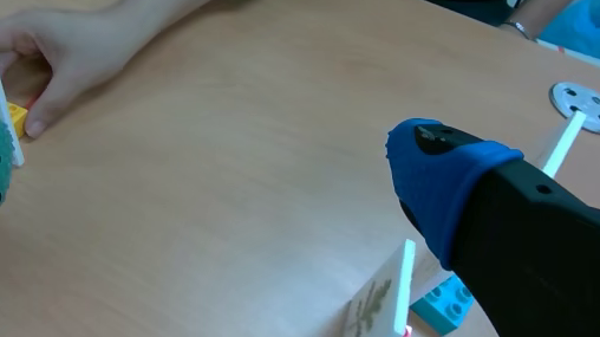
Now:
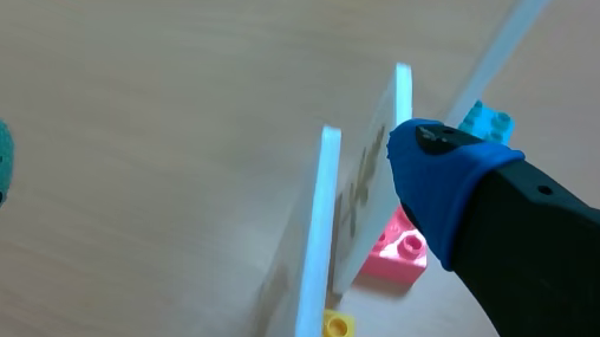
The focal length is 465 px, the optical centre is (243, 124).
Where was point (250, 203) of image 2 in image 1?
[284, 297]
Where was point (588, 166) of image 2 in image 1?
hidden
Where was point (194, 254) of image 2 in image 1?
[238, 332]
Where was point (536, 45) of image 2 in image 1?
hidden
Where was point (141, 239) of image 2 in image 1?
[200, 313]
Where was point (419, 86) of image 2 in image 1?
hidden
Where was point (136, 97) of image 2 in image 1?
[205, 190]
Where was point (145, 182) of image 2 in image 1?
[207, 266]
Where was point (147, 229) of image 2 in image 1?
[205, 306]
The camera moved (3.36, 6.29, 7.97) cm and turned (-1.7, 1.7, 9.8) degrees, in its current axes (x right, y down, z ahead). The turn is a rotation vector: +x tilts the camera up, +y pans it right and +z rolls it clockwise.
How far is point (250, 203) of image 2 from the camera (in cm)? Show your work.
Match in image 1: (284, 297)
Lens distortion: small
With the camera's turn undone = (284, 297) rotated by (1.7, -1.7, -9.8) degrees = (297, 273)
Disparity in y = 273 - 203 = 70 px
Pixels from centre = 273 - 124 = 149 px
Depth = (focal length · move down - pixels from centre · move ahead) / disparity = (465 · 6.29 - 149 · 7.97) / 70 = (2924.85 - 1187.53) / 70 = 1737.32 / 70 = 24.8 cm
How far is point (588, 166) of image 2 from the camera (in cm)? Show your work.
Match in image 1: hidden, so can't triangulate
Depth ≈ 27.2 cm
